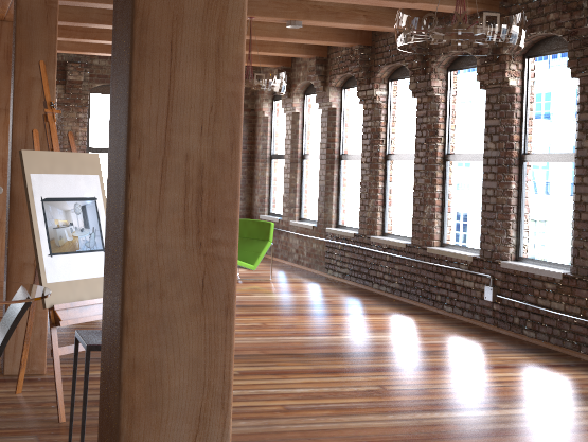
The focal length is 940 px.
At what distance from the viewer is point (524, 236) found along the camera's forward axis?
9.29m

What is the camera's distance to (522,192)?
9323 millimetres

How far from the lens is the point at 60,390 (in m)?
5.41

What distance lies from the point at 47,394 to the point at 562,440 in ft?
10.3

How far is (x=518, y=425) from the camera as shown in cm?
591

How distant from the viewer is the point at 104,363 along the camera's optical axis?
2.48m

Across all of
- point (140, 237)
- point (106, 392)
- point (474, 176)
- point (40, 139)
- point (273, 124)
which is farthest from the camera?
point (273, 124)

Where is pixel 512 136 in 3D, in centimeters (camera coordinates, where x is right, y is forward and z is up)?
(212, 932, 83)

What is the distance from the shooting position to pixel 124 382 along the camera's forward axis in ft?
7.47

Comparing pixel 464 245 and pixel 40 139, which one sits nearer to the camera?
pixel 40 139

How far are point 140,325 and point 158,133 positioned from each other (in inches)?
18.6

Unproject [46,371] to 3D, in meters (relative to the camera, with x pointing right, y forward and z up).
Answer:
(-1.77, 6.64, -1.07)

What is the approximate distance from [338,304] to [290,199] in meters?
4.45

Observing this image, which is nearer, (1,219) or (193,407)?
(193,407)

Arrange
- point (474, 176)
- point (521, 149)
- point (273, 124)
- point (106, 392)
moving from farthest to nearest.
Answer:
point (273, 124) → point (474, 176) → point (521, 149) → point (106, 392)

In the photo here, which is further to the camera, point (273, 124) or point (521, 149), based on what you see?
point (273, 124)

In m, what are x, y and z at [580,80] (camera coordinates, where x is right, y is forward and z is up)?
(2.45, 8.25, 1.22)

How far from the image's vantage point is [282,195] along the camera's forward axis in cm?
1569

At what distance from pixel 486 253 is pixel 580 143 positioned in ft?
5.74

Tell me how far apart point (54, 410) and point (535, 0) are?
5.81 meters

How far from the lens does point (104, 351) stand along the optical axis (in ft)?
8.14

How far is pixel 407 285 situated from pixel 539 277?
2.58 meters

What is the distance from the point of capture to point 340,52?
13.0 m
